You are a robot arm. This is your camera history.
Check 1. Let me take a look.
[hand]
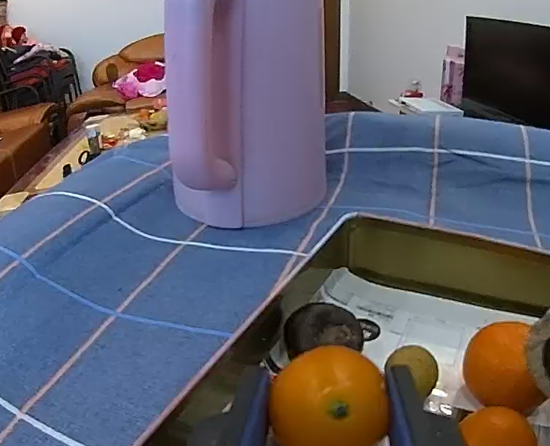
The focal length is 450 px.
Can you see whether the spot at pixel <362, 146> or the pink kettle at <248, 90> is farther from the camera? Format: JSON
{"estimate": "spot at pixel <362, 146>"}
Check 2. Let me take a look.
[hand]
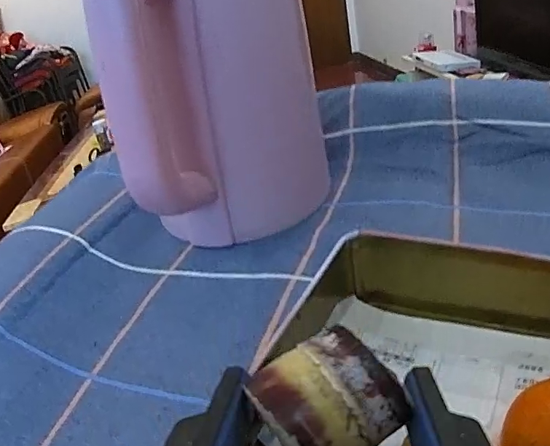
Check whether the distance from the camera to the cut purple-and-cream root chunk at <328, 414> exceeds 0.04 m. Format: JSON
{"estimate": true}
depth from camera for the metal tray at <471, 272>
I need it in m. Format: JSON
{"estimate_m": 0.18}
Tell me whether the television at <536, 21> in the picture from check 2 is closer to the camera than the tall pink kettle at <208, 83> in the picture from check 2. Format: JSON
{"estimate": false}
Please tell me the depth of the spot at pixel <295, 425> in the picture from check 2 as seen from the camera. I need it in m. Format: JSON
{"estimate_m": 0.09}
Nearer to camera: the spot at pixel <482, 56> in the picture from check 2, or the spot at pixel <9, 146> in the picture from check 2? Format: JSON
{"estimate": "spot at pixel <482, 56> in the picture from check 2"}
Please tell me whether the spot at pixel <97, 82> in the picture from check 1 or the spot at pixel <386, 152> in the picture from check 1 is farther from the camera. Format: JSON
{"estimate": "spot at pixel <97, 82> in the picture from check 1"}
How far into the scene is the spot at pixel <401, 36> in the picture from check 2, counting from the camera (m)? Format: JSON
{"estimate_m": 3.12}
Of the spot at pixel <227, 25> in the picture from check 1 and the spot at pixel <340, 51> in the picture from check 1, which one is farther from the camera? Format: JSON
{"estimate": "spot at pixel <340, 51> in the picture from check 1"}
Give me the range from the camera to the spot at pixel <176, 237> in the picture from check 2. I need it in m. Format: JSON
{"estimate_m": 0.32}
